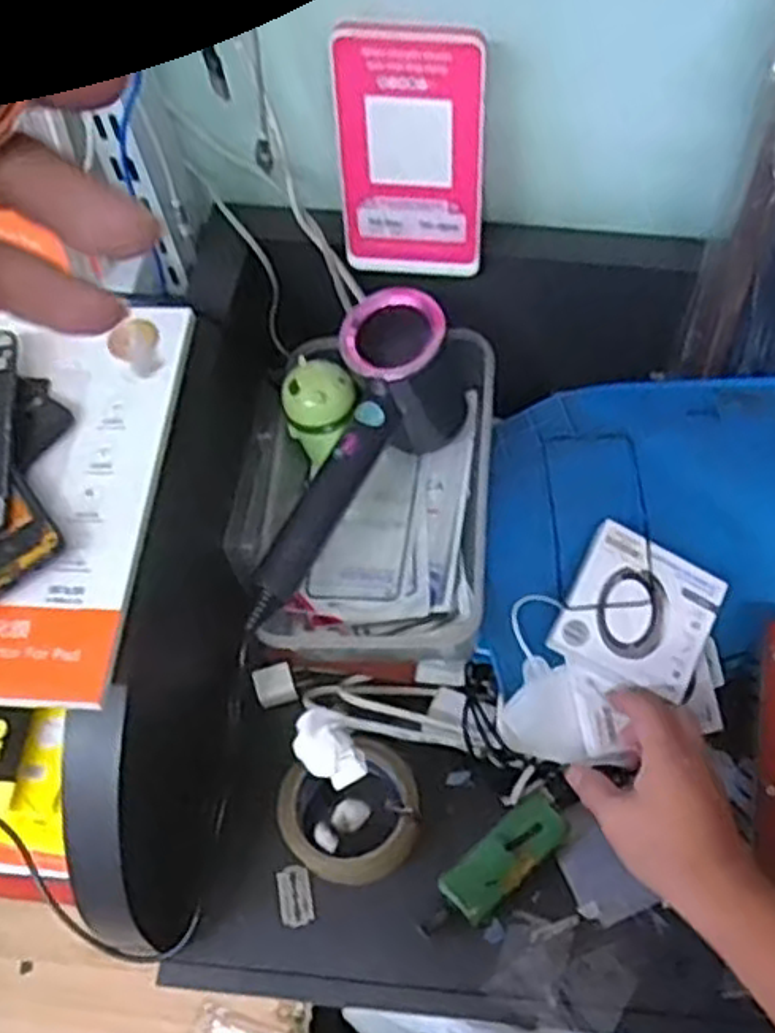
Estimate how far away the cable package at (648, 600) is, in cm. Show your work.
Edge pixels: (664, 547), (602, 683)
Actual size: about 11.1 cm
Apparent size = sqrt((664 - 602)^2 + (683 - 547)^2) = 149 px
Focal length: about 910 px
Distance from the camera = focal length * actual size / apparent size = 910 * 11.1 / 149 = 67.8 cm
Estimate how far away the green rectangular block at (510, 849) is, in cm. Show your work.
Edge pixels: (557, 807), (454, 910)
Actual size: about 10.6 cm
Apparent size = sqrt((557 - 454)^2 + (910 - 807)^2) = 146 px
Distance from the camera = focal length * actual size / apparent size = 910 * 10.6 / 146 = 66.1 cm
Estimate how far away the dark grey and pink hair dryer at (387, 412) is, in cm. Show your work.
Edge pixels: (376, 291), (257, 629)
Actual size: about 25.3 cm
Apparent size = sqrt((376 - 257)^2 + (629 - 291)^2) = 358 px
Distance from the camera = focal length * actual size / apparent size = 910 * 25.3 / 358 = 64.3 cm
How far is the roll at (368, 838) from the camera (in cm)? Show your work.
Edge pixels: (359, 737), (359, 887)
Actual size: about 10.9 cm
Apparent size = 887 - 737 = 150 px
Distance from the camera = focal length * actual size / apparent size = 910 * 10.9 / 150 = 66.1 cm
